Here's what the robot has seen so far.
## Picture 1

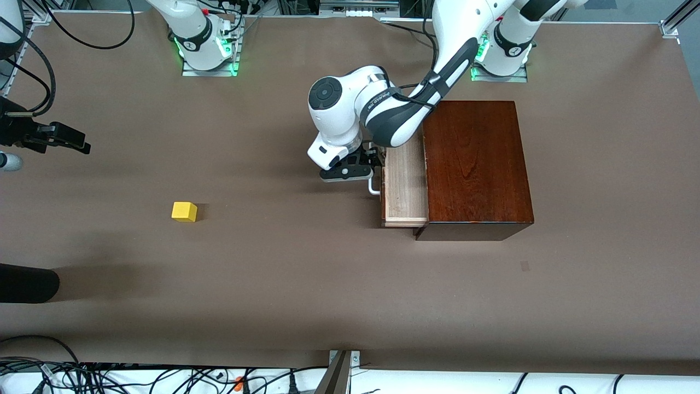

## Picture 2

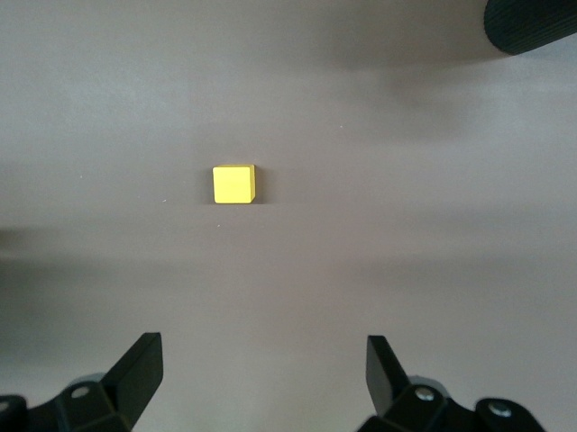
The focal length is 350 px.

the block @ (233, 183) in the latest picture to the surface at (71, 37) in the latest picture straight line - 30.9 cm
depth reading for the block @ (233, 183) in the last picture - 47.2 cm
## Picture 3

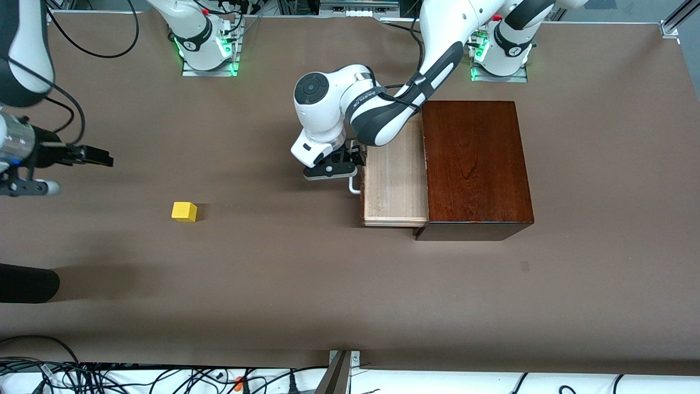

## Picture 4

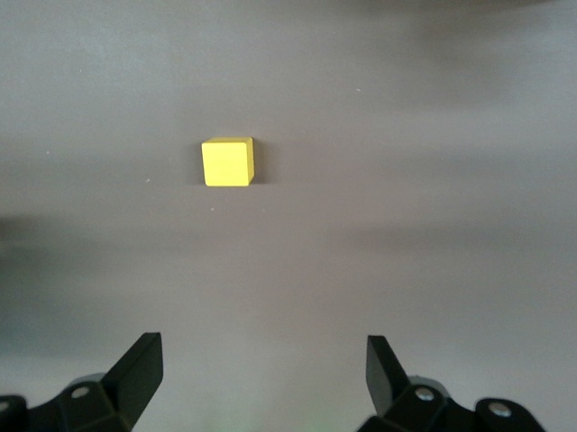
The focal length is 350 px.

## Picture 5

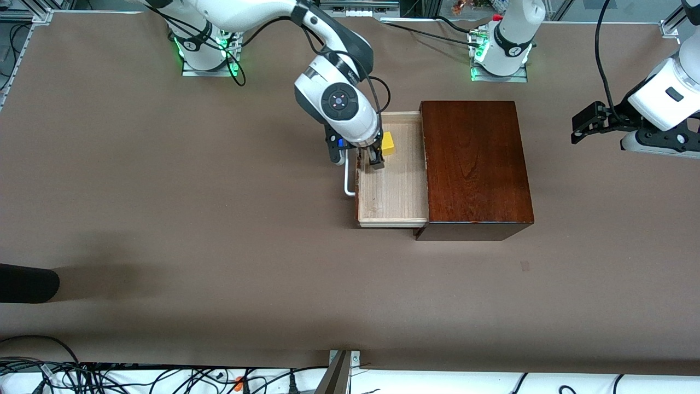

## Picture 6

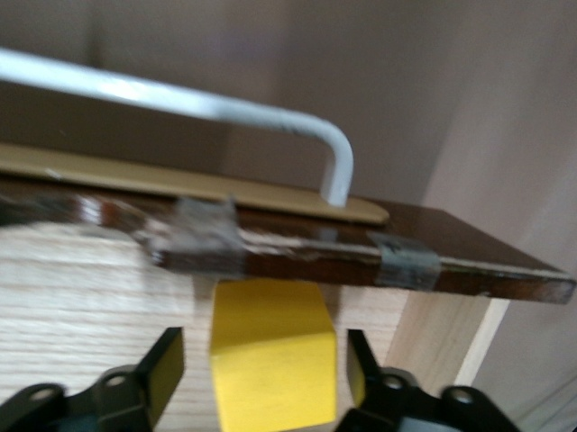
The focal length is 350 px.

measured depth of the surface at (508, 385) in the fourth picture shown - 54.3 cm
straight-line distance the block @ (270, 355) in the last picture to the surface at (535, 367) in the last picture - 46.4 cm
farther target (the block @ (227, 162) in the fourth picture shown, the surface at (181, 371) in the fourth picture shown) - The surface at (181, 371) in the fourth picture shown
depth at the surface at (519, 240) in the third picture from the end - 45.9 cm
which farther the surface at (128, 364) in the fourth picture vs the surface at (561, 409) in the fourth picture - The surface at (561, 409) in the fourth picture
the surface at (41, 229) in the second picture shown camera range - 54.8 cm
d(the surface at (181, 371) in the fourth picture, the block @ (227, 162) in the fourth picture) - 37.1 cm
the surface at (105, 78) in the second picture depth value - 49.4 cm
